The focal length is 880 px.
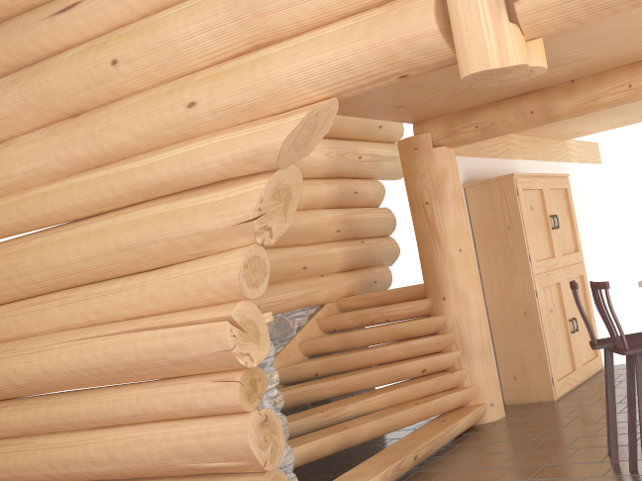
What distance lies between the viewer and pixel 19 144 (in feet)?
22.6

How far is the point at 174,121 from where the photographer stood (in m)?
6.00

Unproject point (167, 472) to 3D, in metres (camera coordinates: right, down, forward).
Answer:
(-1.08, 1.65, 6.29)

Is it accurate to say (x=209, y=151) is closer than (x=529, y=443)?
Yes

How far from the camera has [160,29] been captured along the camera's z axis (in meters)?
5.99

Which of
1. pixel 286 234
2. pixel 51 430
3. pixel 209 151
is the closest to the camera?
pixel 209 151

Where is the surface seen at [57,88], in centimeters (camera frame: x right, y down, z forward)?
(-190, -110, 659)

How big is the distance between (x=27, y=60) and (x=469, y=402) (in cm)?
494

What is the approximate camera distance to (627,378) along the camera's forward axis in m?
5.74

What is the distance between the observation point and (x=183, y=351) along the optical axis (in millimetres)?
6004

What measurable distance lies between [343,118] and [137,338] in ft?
14.3

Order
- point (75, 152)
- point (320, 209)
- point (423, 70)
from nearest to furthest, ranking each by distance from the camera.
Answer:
point (423, 70)
point (75, 152)
point (320, 209)

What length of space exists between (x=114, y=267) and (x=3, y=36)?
1996 millimetres

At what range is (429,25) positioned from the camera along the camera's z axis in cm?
489

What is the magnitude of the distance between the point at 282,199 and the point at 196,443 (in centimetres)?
176

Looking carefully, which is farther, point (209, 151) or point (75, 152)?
point (75, 152)

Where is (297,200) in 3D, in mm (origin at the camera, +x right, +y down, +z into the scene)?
(-157, -276, 6117)

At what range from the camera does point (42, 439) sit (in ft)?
23.1

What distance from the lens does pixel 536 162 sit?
11.4 m

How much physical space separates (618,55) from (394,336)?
3.35 metres

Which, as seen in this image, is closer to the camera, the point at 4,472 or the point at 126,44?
the point at 126,44

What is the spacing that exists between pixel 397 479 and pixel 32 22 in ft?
14.6

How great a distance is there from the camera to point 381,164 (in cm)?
1036
